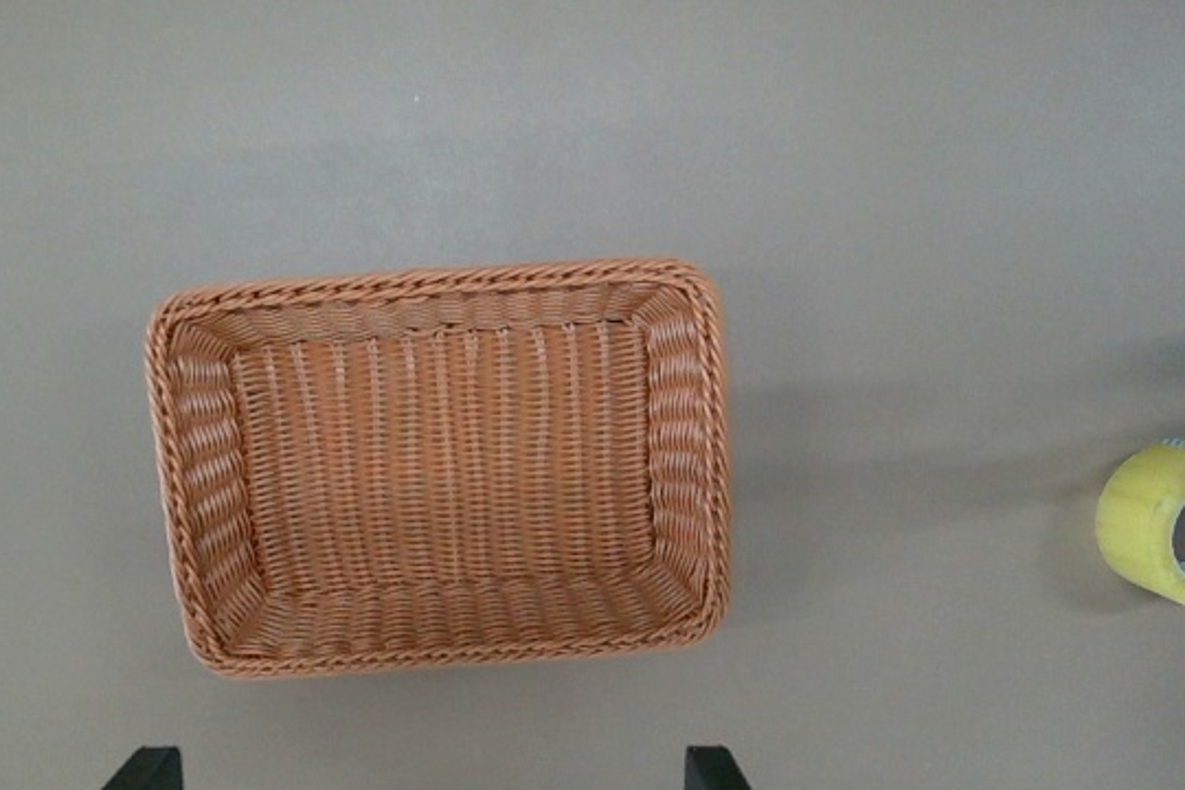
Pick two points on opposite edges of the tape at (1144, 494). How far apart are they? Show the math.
Real span ~ 9.0 cm
Edges: (1140, 453), (1140, 584)
Span in the image = 584 - 453 = 131 px
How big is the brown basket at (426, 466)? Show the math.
Real span ~ 33.7 cm
Edges: (162, 487), (725, 447)
Span in the image = sqrt((725 - 162)**2 + (487 - 447)**2) = 564 px
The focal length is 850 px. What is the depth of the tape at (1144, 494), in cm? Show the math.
Distance from the camera = focal length * real span / span in the image = 850 * 9.0 / 131 = 58.4 cm
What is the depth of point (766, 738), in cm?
60.7
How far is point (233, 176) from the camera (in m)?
0.543
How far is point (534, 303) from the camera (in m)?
0.538
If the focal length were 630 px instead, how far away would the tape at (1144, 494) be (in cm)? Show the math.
Distance from the camera = focal length * real span / span in the image = 630 * 9.0 / 131 = 43.3 cm
